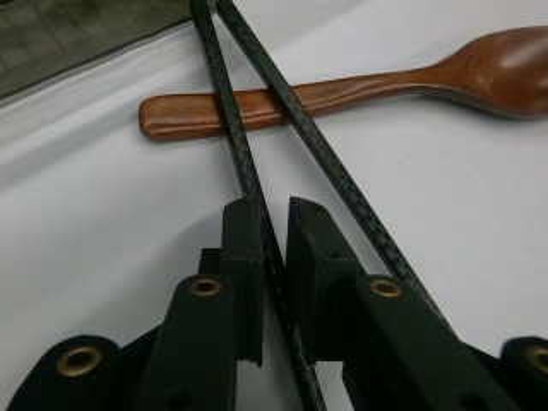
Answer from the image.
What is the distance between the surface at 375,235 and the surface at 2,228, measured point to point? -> 4.4 inches
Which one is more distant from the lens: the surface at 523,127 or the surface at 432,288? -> The surface at 523,127
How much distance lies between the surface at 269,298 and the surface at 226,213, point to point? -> 1.0 inches
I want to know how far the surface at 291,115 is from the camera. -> 5.1 inches
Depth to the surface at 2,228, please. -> 4.1 inches
